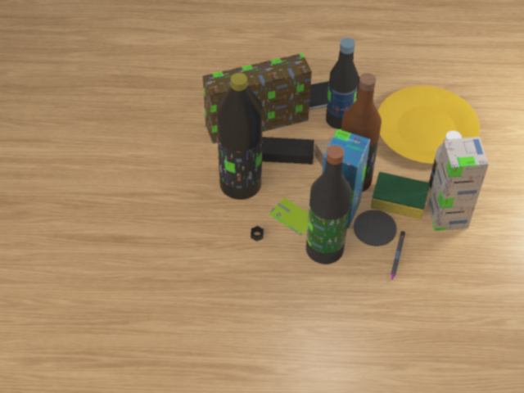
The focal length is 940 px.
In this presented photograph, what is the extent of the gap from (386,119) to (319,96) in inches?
6.28

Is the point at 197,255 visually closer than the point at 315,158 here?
Yes

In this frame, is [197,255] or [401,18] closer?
[197,255]

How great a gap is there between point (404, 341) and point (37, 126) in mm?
920

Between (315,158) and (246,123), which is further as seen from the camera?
(315,158)

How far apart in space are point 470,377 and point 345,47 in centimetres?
68.4

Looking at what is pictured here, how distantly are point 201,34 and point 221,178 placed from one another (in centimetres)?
47.1

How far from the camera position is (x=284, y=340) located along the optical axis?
1751 millimetres

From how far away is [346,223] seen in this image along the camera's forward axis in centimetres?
177.8

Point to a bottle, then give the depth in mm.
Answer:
[341,84], 1952 mm

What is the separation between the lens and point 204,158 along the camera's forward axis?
2.011 meters

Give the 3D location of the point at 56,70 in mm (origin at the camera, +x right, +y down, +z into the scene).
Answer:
(-470, -288, 2163)

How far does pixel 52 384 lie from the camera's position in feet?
5.558

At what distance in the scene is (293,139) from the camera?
2007mm

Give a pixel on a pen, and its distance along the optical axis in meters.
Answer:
(397, 254), 1.856 meters

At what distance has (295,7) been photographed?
2.296m

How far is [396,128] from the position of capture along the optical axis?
2058mm

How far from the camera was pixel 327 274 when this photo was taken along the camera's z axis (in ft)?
6.029

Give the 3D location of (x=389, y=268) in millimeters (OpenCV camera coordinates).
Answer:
(249, 140, 1848)
